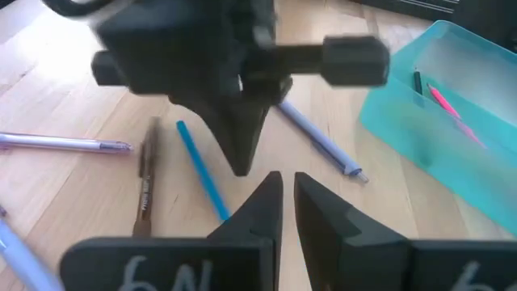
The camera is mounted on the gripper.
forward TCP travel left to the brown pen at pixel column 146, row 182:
0.084 metres
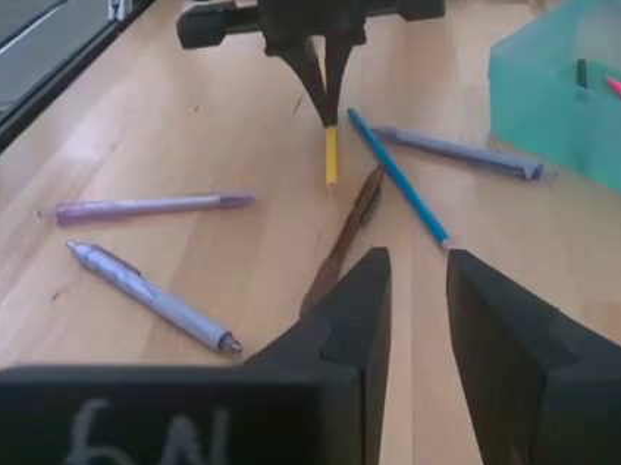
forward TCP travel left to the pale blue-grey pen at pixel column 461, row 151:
0.251 metres
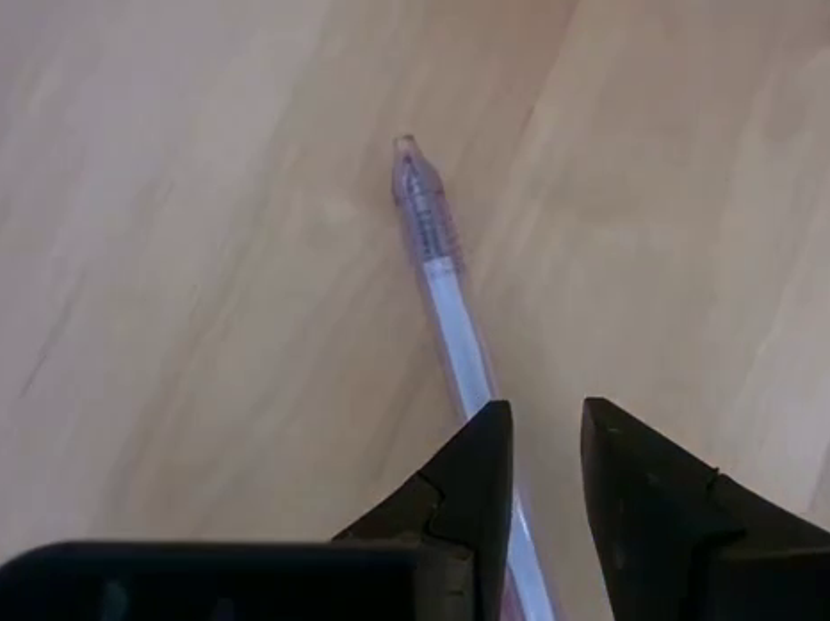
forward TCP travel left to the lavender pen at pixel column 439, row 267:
0.015 metres
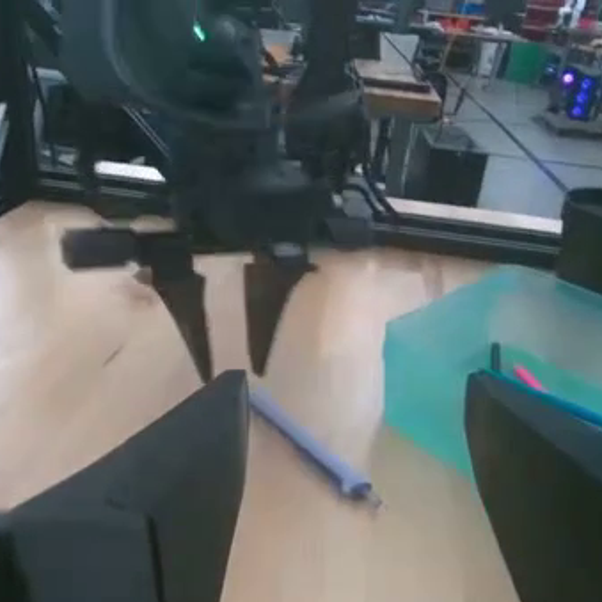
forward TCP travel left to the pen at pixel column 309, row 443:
0.208 metres
